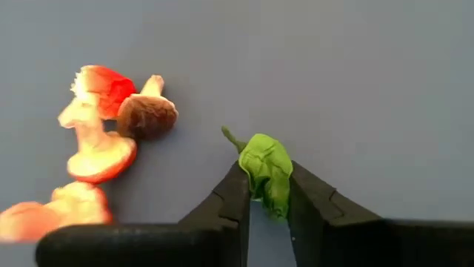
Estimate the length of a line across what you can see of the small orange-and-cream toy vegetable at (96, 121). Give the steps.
True size ≈ 5.4 cm
Endpoints: (95, 66), (98, 182)
Size in pixels = √((98 - 95)² + (182 - 66)²) = 116 px
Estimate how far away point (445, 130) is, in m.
0.118
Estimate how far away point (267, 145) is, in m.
0.097
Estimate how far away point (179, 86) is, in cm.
12.9
